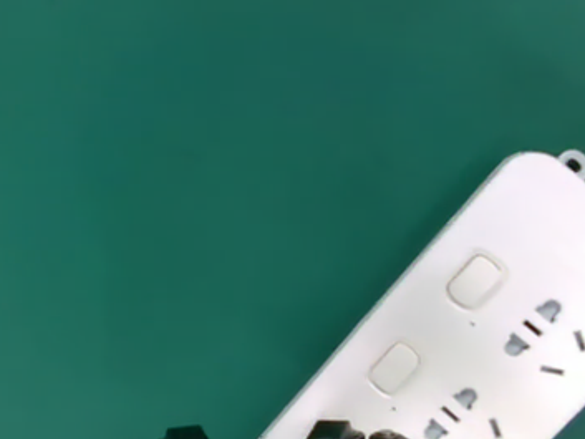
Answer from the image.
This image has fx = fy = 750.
Input: Next, the distance between pixel (509, 207) and pixel (262, 106). (Unit: inches) Just the number.
Output: 4.1
Input: the depth at pixel (438, 247) (inches)? Just the number.
Output: 10.5
Input: From where this photo was taken, how far away is pixel (262, 106) (inches)? Just the number.
Output: 11.9
Input: Please report the distance between the lens and pixel (509, 207). (Unit: inches) Just the number.
Output: 10.2
Input: Range to pixel (342, 411) (inches)? Just the number.
Output: 10.9
Input: How far does pixel (236, 360) lie from the point of view of this shot (inches)? Just the number.
Output: 12.2
